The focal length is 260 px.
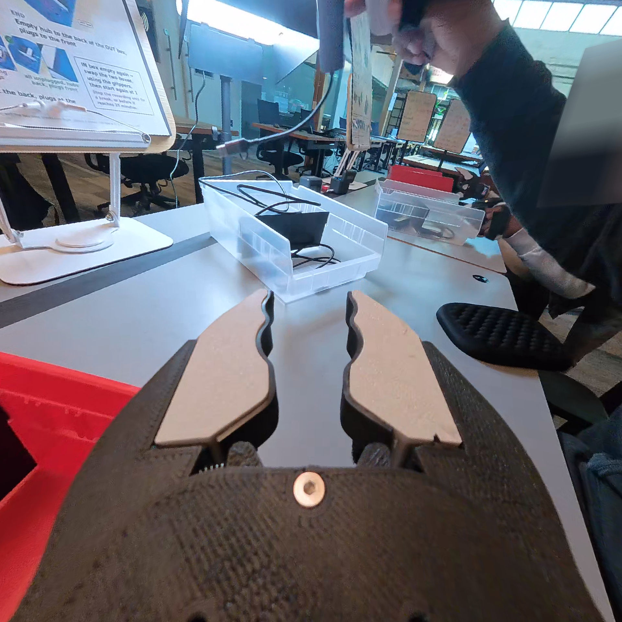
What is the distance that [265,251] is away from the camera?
380 millimetres

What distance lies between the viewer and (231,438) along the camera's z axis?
0.212 feet

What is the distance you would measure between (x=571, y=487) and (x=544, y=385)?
0.21 meters

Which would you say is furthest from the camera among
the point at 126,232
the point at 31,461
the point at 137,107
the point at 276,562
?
the point at 126,232

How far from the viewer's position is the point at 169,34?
3909 mm

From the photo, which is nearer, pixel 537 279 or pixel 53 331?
pixel 53 331

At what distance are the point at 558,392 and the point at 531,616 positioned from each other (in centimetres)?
50.9

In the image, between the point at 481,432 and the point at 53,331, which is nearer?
the point at 481,432

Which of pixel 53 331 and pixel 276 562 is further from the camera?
pixel 53 331

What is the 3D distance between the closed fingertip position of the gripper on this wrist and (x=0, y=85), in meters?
0.42

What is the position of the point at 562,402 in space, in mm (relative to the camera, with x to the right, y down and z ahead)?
(372, 136, 387)

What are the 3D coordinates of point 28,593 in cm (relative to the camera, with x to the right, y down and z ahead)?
(-4.5, 4.5, 4.1)

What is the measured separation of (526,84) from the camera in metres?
0.28

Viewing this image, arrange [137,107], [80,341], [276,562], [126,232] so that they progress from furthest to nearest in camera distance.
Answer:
1. [126,232]
2. [137,107]
3. [80,341]
4. [276,562]

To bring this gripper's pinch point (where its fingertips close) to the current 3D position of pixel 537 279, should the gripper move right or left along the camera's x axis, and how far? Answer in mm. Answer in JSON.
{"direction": "right", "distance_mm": 722}

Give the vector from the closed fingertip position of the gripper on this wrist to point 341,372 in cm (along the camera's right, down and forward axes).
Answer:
(3.6, 8.0, 15.8)

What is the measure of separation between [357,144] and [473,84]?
34.18 inches

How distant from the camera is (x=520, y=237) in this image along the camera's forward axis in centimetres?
70.8

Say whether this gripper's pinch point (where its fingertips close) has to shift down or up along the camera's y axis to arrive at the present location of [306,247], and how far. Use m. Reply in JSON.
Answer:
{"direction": "up", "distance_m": 0.121}

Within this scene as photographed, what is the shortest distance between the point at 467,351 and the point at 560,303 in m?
0.79

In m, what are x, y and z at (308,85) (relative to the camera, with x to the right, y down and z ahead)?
(-0.049, -4.013, 4.648)

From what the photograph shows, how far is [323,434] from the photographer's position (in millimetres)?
239

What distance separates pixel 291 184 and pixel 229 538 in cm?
64.1

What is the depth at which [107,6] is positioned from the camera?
0.35 m

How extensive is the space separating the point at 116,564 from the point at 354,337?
7.9 cm

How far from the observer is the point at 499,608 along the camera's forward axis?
37 mm

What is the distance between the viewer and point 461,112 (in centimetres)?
201.6
